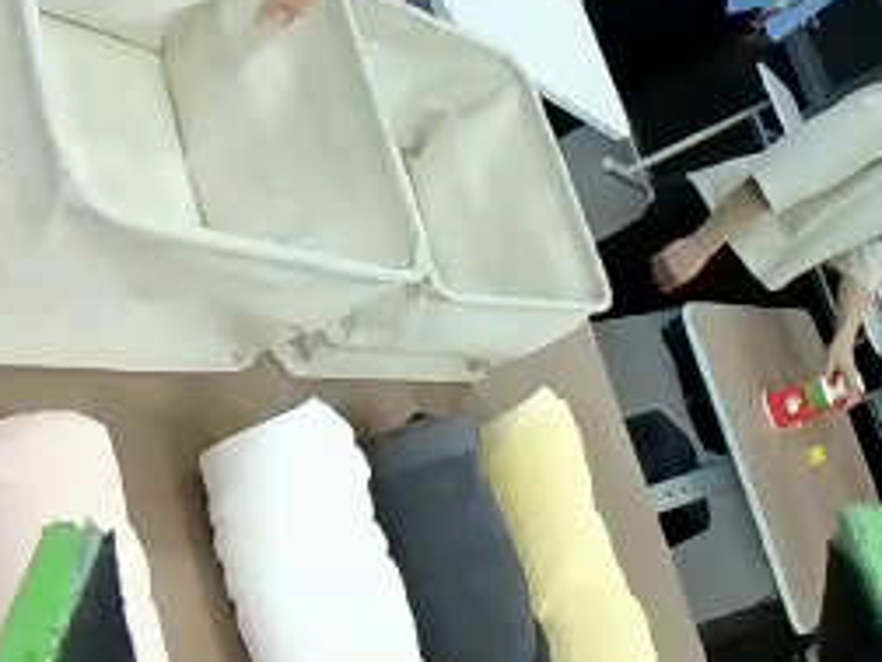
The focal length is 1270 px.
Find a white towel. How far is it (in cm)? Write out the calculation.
Pixel: (316, 593)
Edge pixels: (245, 647), (405, 595)
Apparent size = √((405 − 245)² + (647 − 595)²) = 168 px
Physical size ≈ 8.4 cm
Distance = focal length × physical size / apparent size = 1270 × 8.4 / 168 = 63.5 cm
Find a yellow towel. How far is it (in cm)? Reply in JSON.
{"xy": [589, 614], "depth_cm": 85.0}
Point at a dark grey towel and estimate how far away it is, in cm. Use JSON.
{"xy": [442, 523], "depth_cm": 71.9}
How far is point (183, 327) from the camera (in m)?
0.611
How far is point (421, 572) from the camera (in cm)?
70.9
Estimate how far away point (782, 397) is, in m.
2.248
